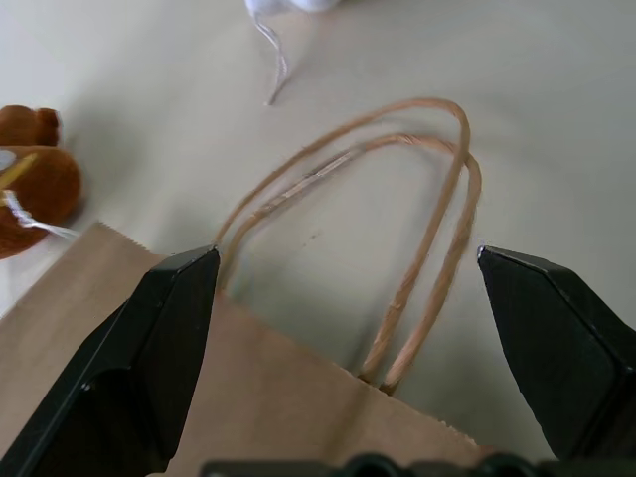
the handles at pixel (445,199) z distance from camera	12.5 centimeters.
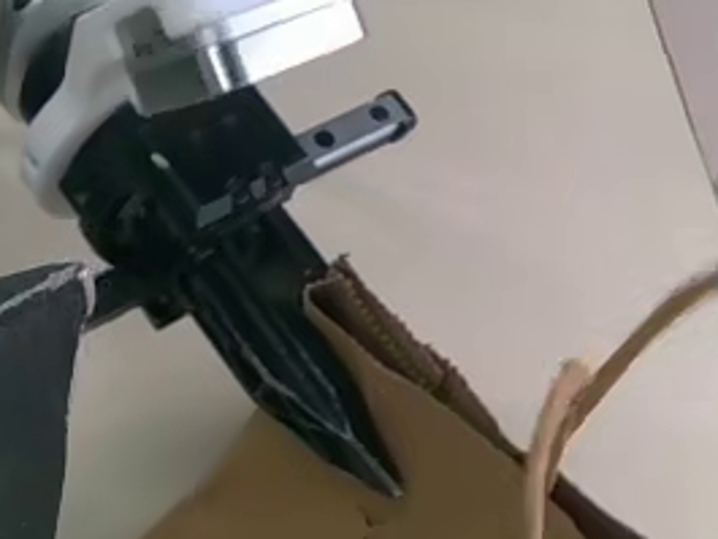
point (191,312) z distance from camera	25.5 centimeters.
